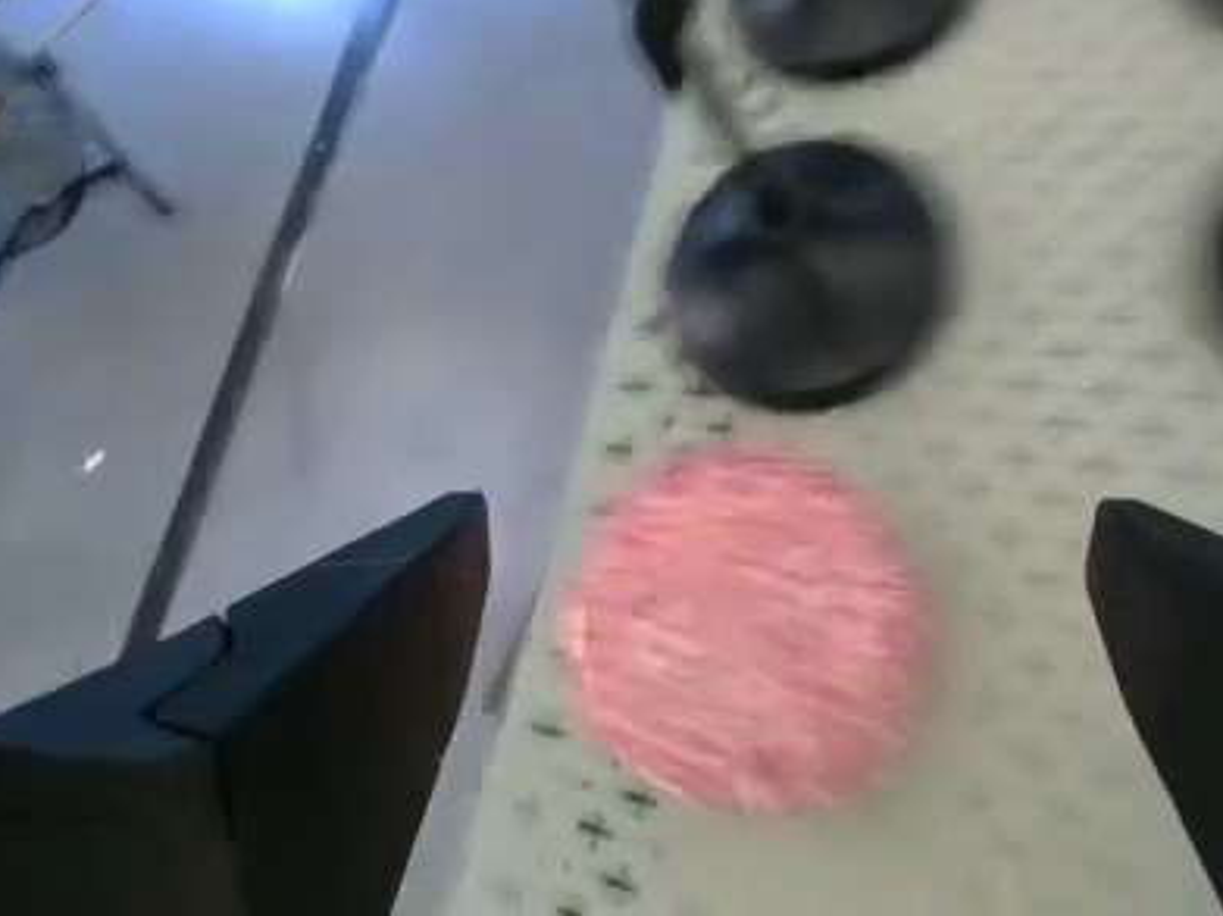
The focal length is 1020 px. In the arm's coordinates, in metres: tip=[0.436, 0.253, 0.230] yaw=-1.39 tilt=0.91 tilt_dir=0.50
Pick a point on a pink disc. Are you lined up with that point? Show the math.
Pink disc: at (739, 633)
Spot straight below the gripper: (894, 650)
Gap right in the picture ≈ -0.024 m
Gap up in the picture ≈ 0.004 m
Picture right, in the arm's axes = (cos(yaw), sin(yaw)) = (cos(-1.39), sin(-1.39)) = (0.180, -0.984)
Picture up, in the arm's axes = (-sin(yaw), cos(yaw)) = (0.984, 0.180)
Move = gap right × picture right + gap up × picture up = -0.024 × (0.180, -0.984) + 0.004 × (0.984, 0.180) = (0.000, 0.024) m
Target = tip + move = (0.436, 0.253) + (0.000, 0.024) = (0.436, 0.277) m
Length of the move = √(0.000² + 0.024²) = 0.024 m
Lined up (within 0.02 m)? 0.024 ≥ 0.02, so no
